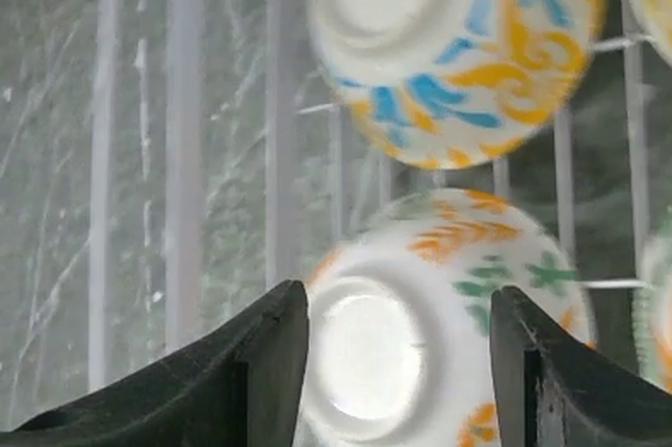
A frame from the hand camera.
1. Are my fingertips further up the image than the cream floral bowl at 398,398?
yes
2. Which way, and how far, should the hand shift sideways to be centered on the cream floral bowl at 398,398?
left by 0.005 m
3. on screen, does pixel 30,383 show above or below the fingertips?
below
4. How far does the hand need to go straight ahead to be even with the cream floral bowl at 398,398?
0.006 m
